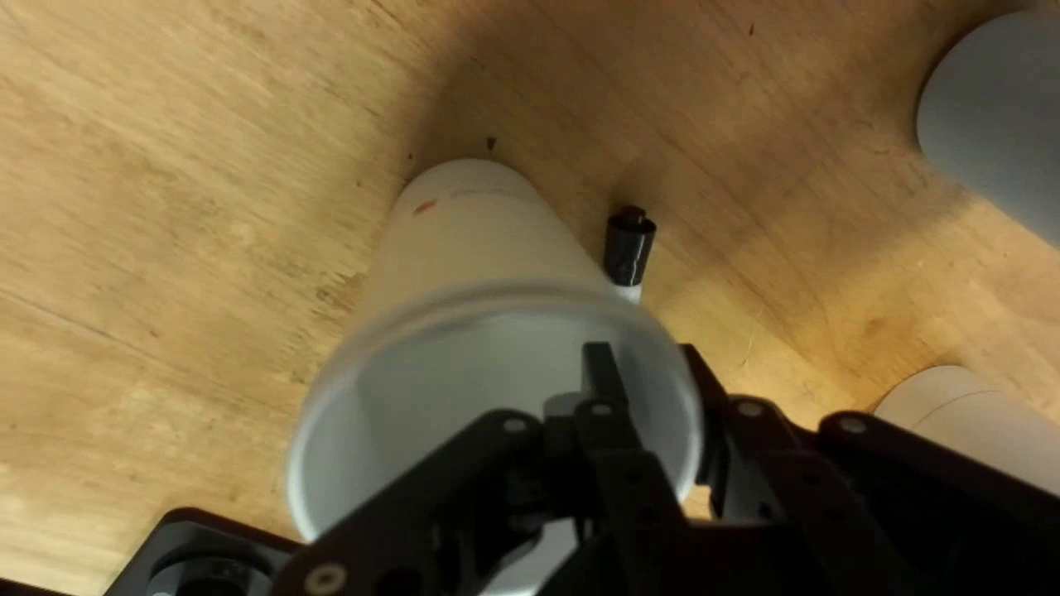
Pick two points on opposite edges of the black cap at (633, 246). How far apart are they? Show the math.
Actual span ≈ 1.6 cm
Edge pixels: (606, 243), (650, 249)
Span in pixels = √((650 - 606)² + (249 - 243)²) = 44 px
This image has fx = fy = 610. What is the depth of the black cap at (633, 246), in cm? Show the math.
Distance = focal length · actual span / span in pixels = 610 · 1.6 / 44 = 22.2 cm
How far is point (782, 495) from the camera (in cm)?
9.3
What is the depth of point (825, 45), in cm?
21.2
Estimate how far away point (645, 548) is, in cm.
8.0
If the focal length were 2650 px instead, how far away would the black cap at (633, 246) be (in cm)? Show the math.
Distance = focal length · actual span / span in pixels = 2650 · 1.6 / 44 = 96.4 cm
